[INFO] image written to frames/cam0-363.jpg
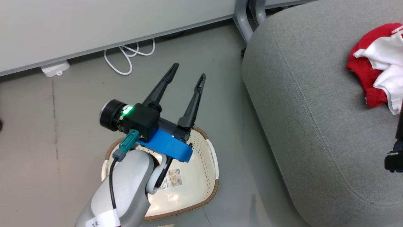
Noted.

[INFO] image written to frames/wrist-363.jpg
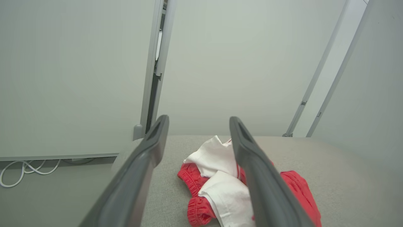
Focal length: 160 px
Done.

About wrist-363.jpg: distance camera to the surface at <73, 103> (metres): 0.60
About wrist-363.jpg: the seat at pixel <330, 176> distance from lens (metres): 0.46
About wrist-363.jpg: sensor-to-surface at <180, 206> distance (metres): 0.27
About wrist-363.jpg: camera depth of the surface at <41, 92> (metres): 0.54
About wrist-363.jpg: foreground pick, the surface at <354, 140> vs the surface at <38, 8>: surface at <38, 8>
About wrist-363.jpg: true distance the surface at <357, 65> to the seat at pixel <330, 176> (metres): 0.89
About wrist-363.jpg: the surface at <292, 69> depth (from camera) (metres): 0.99
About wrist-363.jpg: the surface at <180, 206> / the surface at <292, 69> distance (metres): 1.06
